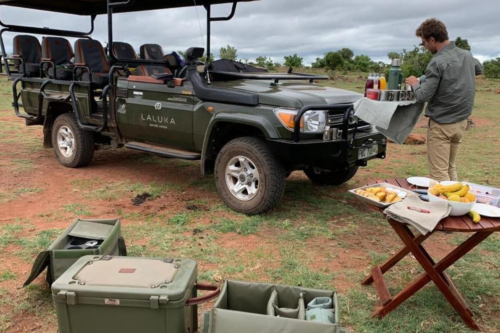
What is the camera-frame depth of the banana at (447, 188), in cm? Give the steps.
Opposite edges: (435, 187), (463, 185)
Physical size parallel to the image plane ≈ 17.5 cm
Size in pixels = sqrt((463 - 435)^2 + (187 - 185)^2) = 28 px
Focal length ≈ 460 px
Depth = focal length * physical size / size in pixels = 460 * 17.5 / 28 = 287.5 cm
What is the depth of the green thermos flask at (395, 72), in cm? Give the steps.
Opposite edges: (395, 58), (394, 89)
Physical size parallel to the image plane ≈ 29.8 cm
Size in pixels = sqrt((395 - 394)^2 + (89 - 58)^2) = 31 px
Depth = focal length * physical size / size in pixels = 460 * 29.8 / 31 = 442.2 cm
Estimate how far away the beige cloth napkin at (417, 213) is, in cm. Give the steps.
Opposite edges: (388, 206), (434, 229)
Physical size parallel to the image plane ≈ 30.1 cm
Size in pixels = sqrt((434 - 388)^2 + (229 - 206)^2) = 51 px
Depth = focal length * physical size / size in pixels = 460 * 30.1 / 51 = 271.5 cm
